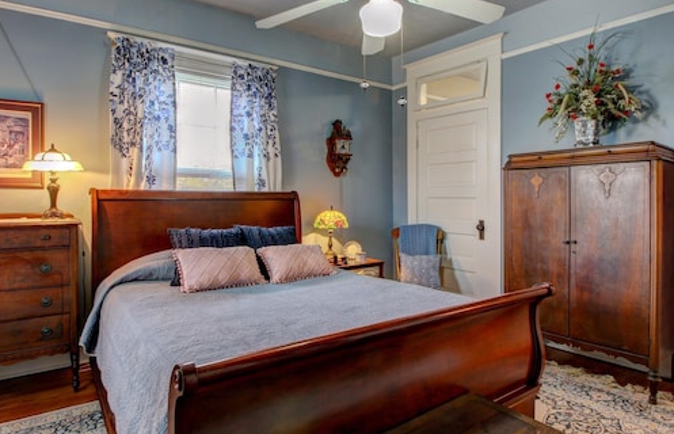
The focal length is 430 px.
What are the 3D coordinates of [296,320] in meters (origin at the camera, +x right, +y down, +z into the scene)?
(-0.19, 0.48, 2.04)

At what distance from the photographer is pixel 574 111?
332cm

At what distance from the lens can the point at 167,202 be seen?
11.2ft

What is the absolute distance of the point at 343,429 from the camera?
1536 millimetres

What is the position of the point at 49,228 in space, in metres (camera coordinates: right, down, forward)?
(-1.83, 0.07, 2.77)

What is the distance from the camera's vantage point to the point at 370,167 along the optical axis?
196 inches

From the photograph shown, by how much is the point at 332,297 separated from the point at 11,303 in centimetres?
198

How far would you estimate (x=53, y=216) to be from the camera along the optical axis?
2.97 meters

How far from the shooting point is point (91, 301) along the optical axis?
324 cm

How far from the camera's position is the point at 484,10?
2.30 m

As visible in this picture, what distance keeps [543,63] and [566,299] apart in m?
2.07

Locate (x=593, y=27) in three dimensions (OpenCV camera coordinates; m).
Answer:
(2.09, -1.54, 3.44)

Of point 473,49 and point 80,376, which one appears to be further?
point 473,49

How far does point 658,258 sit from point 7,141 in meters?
4.41

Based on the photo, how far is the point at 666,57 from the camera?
306cm

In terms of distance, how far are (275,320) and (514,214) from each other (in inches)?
90.7

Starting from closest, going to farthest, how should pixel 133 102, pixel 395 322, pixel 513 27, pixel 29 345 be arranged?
1. pixel 395 322
2. pixel 29 345
3. pixel 133 102
4. pixel 513 27

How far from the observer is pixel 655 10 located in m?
3.10

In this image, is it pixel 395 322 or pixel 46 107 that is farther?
pixel 46 107

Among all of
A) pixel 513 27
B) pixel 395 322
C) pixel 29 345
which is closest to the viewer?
pixel 395 322

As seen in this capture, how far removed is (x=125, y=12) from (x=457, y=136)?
3224 millimetres

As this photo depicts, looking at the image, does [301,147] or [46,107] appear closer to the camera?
[46,107]

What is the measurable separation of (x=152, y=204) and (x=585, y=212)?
3222 mm
